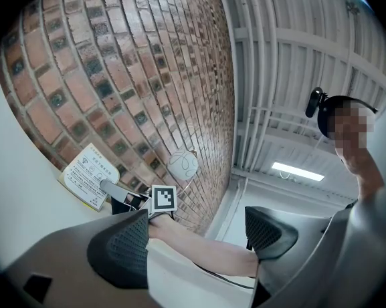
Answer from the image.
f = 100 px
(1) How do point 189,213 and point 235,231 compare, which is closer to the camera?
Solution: point 189,213
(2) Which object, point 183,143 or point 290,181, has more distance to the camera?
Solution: point 290,181
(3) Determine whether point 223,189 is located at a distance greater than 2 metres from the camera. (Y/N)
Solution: Y
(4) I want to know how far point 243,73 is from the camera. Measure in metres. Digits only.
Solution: 1.41
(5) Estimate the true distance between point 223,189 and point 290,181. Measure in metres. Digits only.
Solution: 2.15
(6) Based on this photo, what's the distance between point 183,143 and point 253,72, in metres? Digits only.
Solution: 1.40
